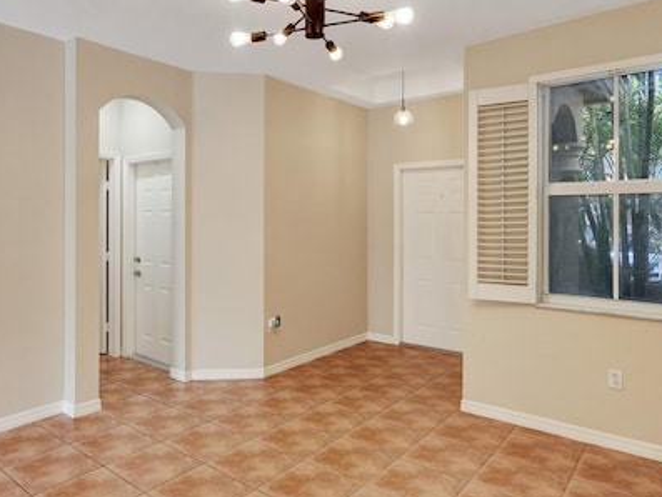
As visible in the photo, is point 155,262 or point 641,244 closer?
point 641,244

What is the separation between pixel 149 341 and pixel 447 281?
318 centimetres

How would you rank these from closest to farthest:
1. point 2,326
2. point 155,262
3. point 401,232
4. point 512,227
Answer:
point 2,326 < point 512,227 < point 155,262 < point 401,232

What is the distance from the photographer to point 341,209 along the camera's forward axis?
18.5 feet

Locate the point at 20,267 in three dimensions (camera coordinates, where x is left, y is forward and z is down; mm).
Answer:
(2141, 3315, 136)

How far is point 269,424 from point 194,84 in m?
2.86

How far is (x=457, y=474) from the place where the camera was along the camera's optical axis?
3115mm

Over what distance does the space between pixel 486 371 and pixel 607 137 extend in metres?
1.79

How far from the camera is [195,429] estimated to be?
349cm

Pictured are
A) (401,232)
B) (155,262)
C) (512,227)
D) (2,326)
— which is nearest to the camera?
(2,326)

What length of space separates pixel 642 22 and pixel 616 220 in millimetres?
1215

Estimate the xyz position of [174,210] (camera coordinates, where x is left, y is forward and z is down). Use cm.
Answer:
(140, 444, -33)

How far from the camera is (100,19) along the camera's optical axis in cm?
314

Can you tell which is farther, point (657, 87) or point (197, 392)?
point (197, 392)

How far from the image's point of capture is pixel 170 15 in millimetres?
3150

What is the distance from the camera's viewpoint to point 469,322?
4.09 meters

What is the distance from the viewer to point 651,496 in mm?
3021

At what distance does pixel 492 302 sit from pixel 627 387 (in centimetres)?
92

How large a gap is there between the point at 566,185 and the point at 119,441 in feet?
11.1

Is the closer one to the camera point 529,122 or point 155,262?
point 529,122

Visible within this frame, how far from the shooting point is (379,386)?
459cm

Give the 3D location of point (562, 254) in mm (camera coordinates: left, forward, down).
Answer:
(-1550, 3798, 30)

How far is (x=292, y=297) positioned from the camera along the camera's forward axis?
4.99m
